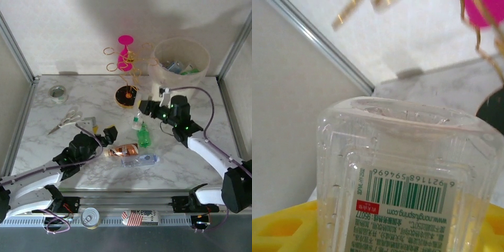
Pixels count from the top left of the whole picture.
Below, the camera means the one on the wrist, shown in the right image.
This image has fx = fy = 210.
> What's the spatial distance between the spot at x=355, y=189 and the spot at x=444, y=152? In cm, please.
2.9 centimetres
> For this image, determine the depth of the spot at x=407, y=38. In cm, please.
56.4 centimetres
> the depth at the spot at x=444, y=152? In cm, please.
6.1 centimetres
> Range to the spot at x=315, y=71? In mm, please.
770 millimetres
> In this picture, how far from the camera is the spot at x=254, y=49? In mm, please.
652 millimetres
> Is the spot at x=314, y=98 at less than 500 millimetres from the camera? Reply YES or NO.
NO
